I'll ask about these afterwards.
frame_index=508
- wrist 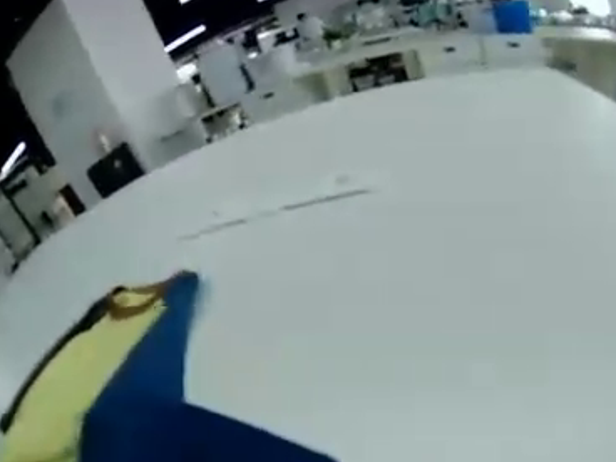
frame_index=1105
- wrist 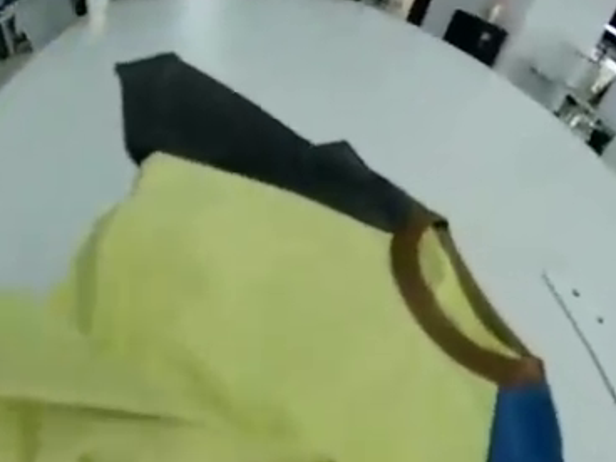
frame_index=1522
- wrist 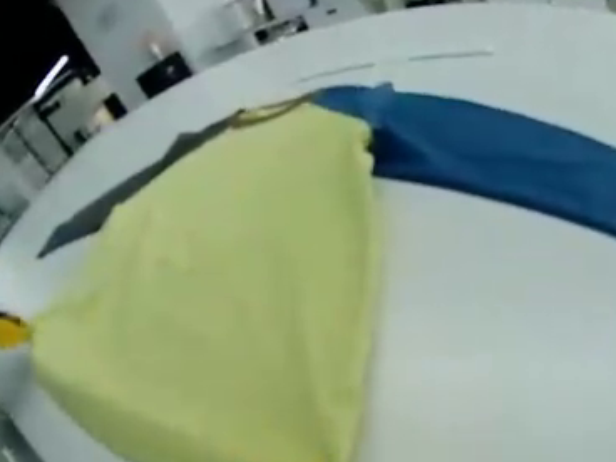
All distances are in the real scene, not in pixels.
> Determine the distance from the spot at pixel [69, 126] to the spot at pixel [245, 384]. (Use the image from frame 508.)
Straight line: 328.3 cm.
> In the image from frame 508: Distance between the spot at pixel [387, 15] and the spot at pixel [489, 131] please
Roughly 552.8 cm in a straight line.
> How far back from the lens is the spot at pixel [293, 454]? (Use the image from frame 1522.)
Around 11.4 cm.
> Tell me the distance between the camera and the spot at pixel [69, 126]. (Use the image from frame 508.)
I'd say 252.1 cm.
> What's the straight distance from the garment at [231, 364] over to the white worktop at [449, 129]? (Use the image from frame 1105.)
About 38.3 cm, straight-line.
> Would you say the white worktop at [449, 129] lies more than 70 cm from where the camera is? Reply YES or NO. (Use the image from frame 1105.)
NO
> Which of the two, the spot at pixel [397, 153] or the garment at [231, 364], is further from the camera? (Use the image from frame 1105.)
The spot at pixel [397, 153], I'd say.
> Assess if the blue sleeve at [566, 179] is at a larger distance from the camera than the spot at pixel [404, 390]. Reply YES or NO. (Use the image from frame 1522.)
YES
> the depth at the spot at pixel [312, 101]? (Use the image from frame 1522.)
It's 41.1 cm away.
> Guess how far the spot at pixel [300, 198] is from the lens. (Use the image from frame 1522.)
24.5 cm, roughly.
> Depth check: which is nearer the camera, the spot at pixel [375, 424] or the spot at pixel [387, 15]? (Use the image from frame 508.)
The spot at pixel [375, 424], it seems.
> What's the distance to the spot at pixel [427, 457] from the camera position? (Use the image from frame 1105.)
Approximately 12.8 cm.
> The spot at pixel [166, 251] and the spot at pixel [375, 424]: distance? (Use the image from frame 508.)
approx 39.5 cm
